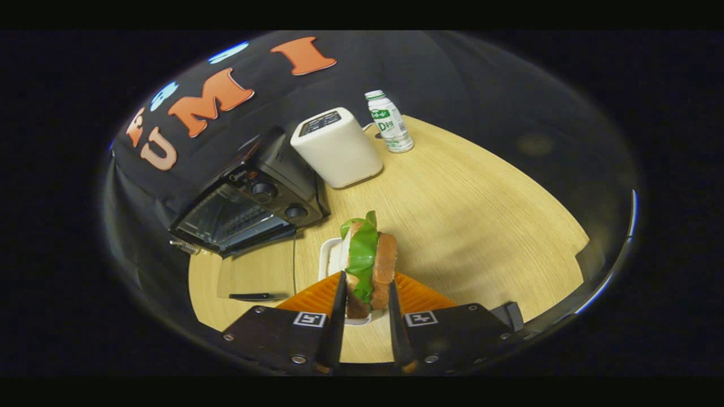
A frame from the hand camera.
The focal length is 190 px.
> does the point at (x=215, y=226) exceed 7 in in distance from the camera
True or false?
True
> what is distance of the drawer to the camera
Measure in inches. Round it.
No drawer in view, so I can't say.
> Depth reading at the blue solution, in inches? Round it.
I don't see the blue solution anywhere in the frame.
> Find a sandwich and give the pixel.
(x=367, y=259)
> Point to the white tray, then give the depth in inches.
(x=326, y=257), 9 in
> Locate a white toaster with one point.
(x=337, y=148)
